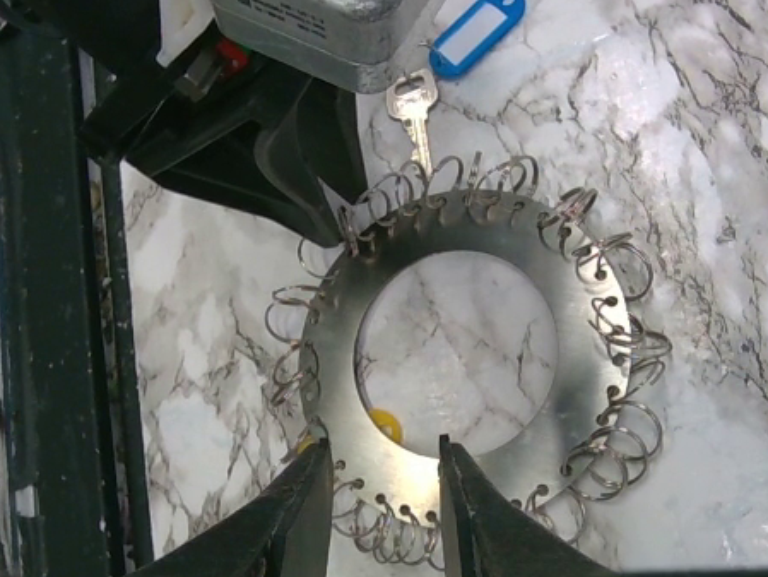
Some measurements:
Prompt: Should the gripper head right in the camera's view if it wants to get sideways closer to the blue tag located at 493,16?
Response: yes

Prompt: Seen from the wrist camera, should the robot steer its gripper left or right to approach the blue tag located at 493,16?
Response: right

